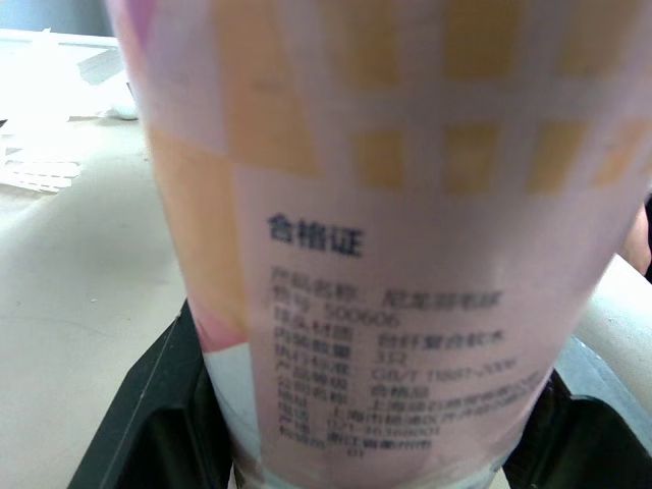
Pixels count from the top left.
> What's the depth of pixel (590, 145) in this frame?
4.2 centimeters.
> How far are pixel (590, 145) and pixel (19, 219) from each other?
20.6 centimeters.
> Straight-line distance, pixel (465, 214) to pixel (204, 414)?
4.8 centimeters.
> Is pixel (44, 276) located more distant from the camera compared to pixel (465, 214)?
Yes.
> What's the distance to pixel (204, 414) from the camera position?
6.1 centimeters.
> Is pixel (511, 448) at a shallower depth than pixel (51, 179)?
Yes.
> please estimate depth for pixel (19, 219)
17.0 centimeters.
